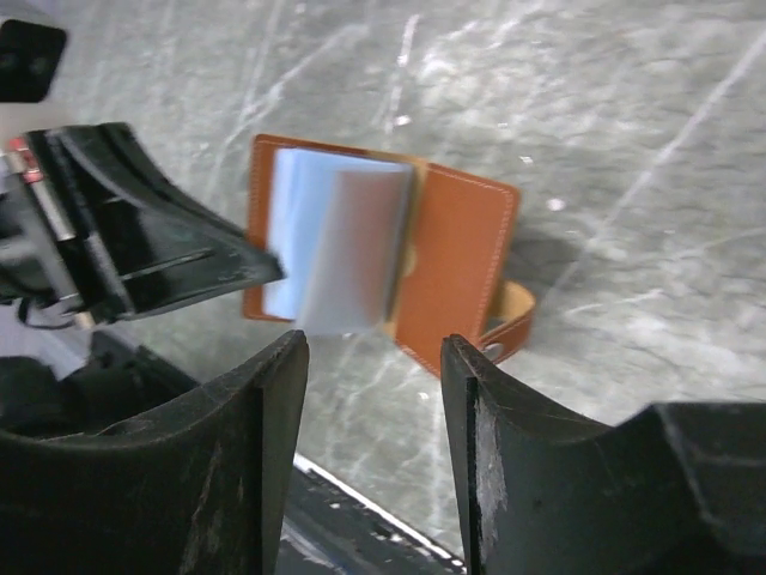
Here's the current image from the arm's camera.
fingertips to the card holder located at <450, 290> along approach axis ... 6.3 cm
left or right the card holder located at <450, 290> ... right
